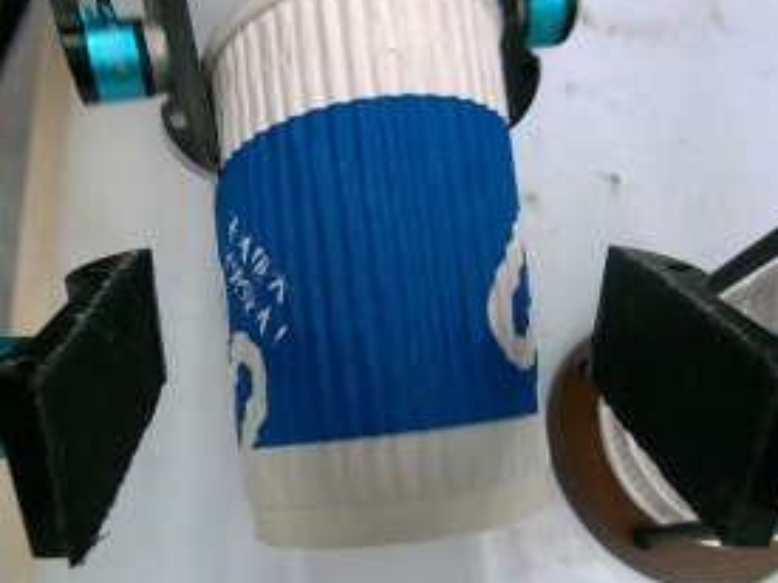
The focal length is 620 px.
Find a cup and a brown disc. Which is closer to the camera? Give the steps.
Cup: at (380, 290), depth: about 10.1 cm
Brown disc: at (606, 502), depth: about 21.9 cm
Compare the depths: 10.1 < 21.9
Closer: cup
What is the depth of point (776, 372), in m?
0.070
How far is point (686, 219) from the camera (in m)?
0.302
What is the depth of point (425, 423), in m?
0.099
